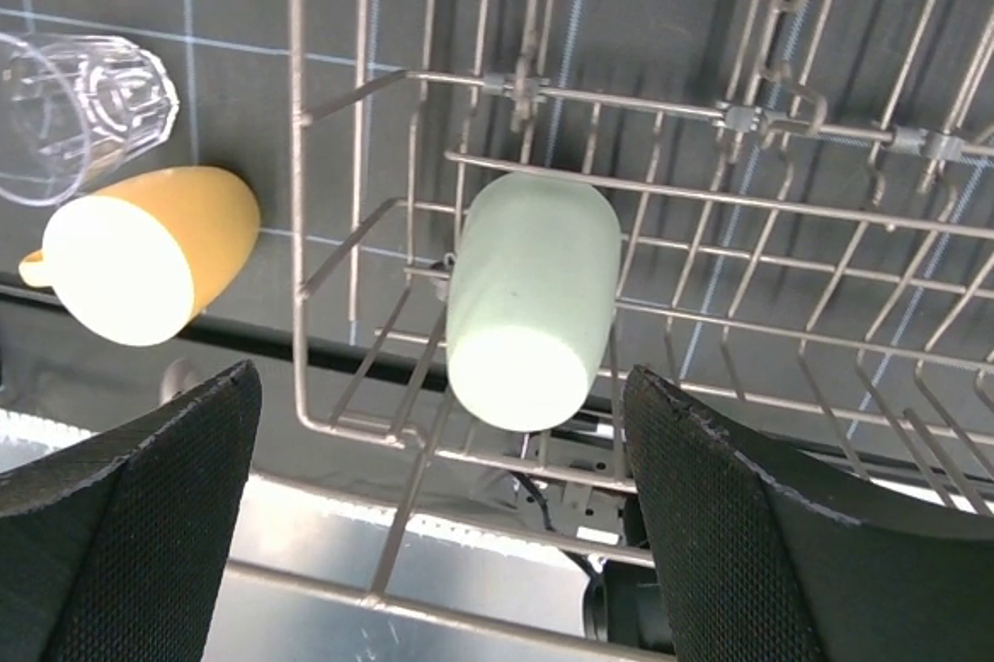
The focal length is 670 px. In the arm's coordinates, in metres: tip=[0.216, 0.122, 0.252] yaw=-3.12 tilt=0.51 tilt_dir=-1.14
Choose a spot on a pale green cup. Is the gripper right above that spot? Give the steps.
Pale green cup: pixel (535, 278)
Spot straight below the gripper: (525, 195)
Offset right in the image ≈ 0.011 m
Offset up in the image ≈ -0.018 m
Image right, in the arm's axes = (cos(yaw), sin(yaw)) = (cos(-3.12), sin(-3.12)) = (-1.000, -0.022)
Image up, in the arm's axes = (-sin(yaw), cos(yaw)) = (0.022, -1.000)
Move = offset right × image right + offset up × image up = 0.011 × (-1.000, -0.022) + (-0.018) × (0.022, -1.000) = (-0.011, 0.018) m
Goal = tip + move = (0.216, 0.122) + (-0.011, 0.018) = (0.205, 0.140) m
Length of the move = √((-0.011)² + 0.018²) = 0.021 m
Lined up (within 0.02 m)? 0.021 ≥ 0.02, so no
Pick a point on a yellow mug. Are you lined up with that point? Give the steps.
Yellow mug: pixel (137, 254)
Spot straight below the gripper: (525, 195)
Offset right in the image ≈ -0.186 m
Offset up in the image ≈ -0.035 m
Image right, in the arm's axes = (cos(yaw), sin(yaw)) = (cos(-3.12), sin(-3.12)) = (-1.000, -0.022)
Image up, in the arm's axes = (-sin(yaw), cos(yaw)) = (0.022, -1.000)
Move = offset right × image right + offset up × image up = -0.186 × (-1.000, -0.022) + (-0.035) × (0.022, -1.000) = (0.185, 0.039) m
Goal = tip + move = (0.216, 0.122) + (0.185, 0.039) = (0.401, 0.161) m
Length of the move = √(0.185² + 0.039²) = 0.189 m
Lined up (within 0.02 m)? 0.189 ≥ 0.02, so no
